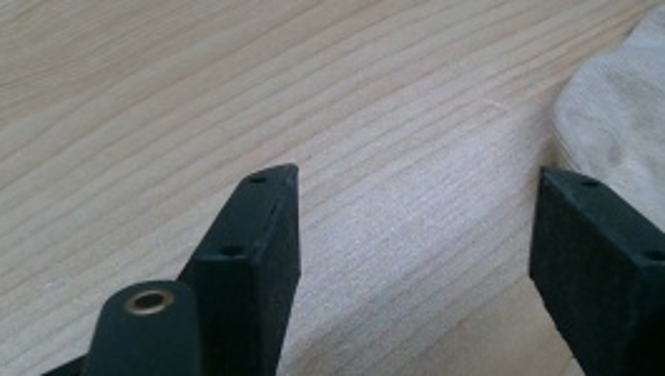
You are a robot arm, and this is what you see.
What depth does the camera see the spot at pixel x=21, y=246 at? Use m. around 0.139 m
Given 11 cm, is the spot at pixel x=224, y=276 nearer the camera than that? yes
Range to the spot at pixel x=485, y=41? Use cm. around 17.9 cm
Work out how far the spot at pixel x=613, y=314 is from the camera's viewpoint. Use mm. around 71 mm
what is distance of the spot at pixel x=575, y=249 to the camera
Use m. around 0.081 m
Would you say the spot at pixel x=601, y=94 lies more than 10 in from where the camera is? no
